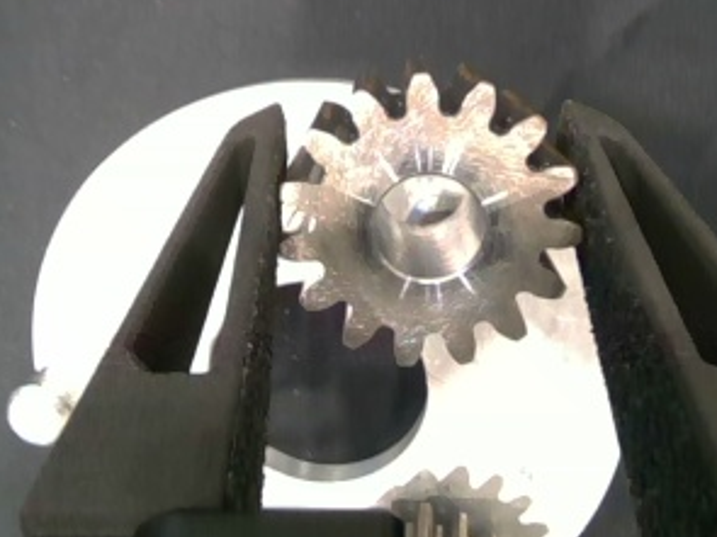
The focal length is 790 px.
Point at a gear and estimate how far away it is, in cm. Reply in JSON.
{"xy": [426, 244], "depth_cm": 11.1}
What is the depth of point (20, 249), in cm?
19.2
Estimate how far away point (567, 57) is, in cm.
16.2
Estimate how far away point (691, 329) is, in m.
0.092
